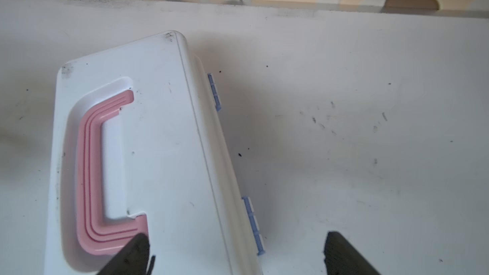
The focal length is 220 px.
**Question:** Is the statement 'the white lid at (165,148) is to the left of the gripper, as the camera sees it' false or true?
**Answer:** true

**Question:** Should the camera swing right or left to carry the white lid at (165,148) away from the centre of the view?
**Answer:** right

